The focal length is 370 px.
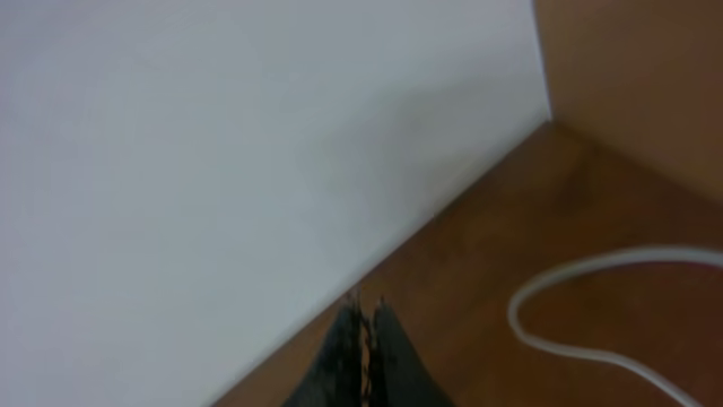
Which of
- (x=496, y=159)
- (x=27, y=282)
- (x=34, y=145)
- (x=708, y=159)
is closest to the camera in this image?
(x=34, y=145)

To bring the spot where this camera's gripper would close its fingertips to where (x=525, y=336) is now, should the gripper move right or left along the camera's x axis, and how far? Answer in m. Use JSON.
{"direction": "right", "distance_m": 0.153}

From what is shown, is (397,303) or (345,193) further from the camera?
(397,303)

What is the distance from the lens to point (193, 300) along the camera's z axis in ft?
1.123

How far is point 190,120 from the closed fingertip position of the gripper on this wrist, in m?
0.211

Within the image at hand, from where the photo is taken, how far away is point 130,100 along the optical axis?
22.4cm

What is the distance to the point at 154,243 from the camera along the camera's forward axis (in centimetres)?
28.9

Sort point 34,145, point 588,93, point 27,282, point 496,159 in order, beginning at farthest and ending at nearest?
point 496,159 > point 588,93 > point 27,282 > point 34,145

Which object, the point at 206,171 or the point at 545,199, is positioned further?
the point at 545,199

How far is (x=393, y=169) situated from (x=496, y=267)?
0.147m

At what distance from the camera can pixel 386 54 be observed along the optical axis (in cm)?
28.9

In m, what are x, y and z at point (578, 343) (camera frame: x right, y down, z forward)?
(0.189, 0.121, 0.311)

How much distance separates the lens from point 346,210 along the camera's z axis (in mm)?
368

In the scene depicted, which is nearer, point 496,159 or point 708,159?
point 708,159

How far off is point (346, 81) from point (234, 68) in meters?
0.085

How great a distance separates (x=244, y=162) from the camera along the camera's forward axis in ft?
0.934

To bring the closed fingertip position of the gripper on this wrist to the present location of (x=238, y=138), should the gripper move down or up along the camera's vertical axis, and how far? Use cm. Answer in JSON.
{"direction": "up", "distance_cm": 8.2}

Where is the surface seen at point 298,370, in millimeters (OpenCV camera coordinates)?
(-69, 195, 422)

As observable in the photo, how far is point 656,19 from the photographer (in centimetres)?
24.6

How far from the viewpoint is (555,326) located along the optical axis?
326 millimetres

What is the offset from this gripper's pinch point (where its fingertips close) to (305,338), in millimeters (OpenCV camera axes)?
(-63, 129, 345)

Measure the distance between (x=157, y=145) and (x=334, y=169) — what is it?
14.3 centimetres

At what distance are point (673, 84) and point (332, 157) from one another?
26.6 centimetres

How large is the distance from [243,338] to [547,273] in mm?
328

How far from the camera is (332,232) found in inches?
14.88

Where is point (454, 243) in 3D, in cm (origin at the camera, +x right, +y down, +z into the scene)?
(10.9, 4.7, 41.4)

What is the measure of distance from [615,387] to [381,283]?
0.233m
